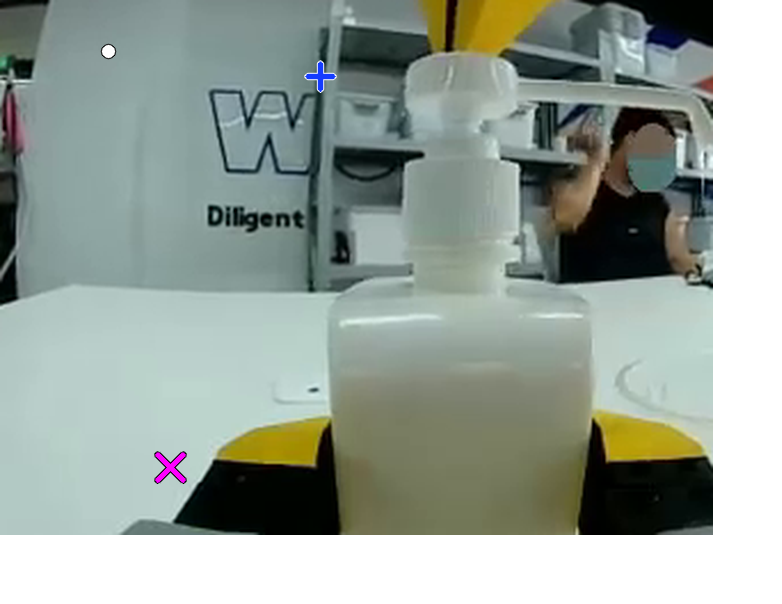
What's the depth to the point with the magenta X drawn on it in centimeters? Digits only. 25.4
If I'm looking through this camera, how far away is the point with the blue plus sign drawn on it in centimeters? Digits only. 253.5
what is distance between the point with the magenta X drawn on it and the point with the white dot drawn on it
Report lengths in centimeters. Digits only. 271.9
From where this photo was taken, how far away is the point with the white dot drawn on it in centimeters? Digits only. 226.6
